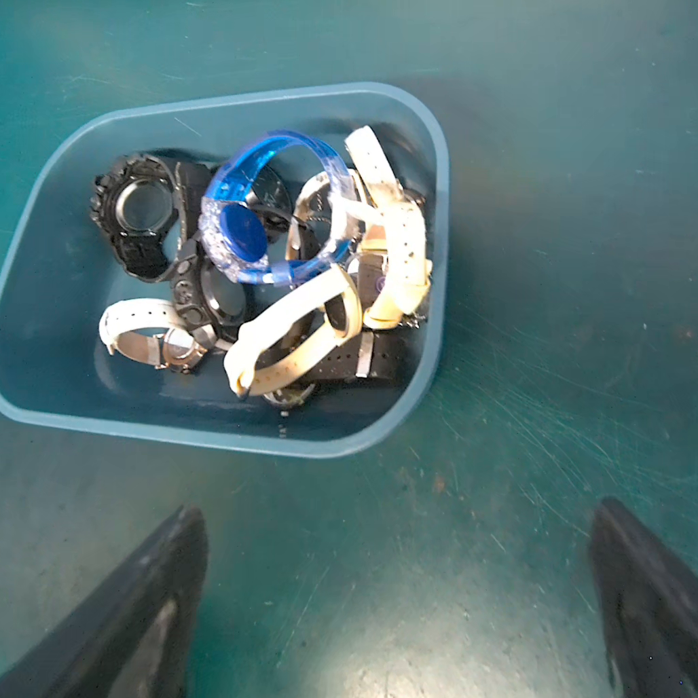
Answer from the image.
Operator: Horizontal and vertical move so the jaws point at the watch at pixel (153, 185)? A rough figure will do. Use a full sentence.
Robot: Aligning the claw with the watch at pixel (153, 185) in the gripper's frame takes 14cm left and 1cm up.
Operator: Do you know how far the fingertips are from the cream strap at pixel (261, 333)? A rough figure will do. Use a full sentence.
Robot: Measured from the fingertips, the cream strap at pixel (261, 333) is 14cm away.
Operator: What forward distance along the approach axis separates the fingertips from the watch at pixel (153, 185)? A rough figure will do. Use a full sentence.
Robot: The axial distance from the jaws to the watch at pixel (153, 185) is 21cm.
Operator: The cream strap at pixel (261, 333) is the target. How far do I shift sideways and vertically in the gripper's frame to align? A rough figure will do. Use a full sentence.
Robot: The sideways and vertical offset from the gripper's axis to the cream strap at pixel (261, 333) is 6cm left and 3cm down.
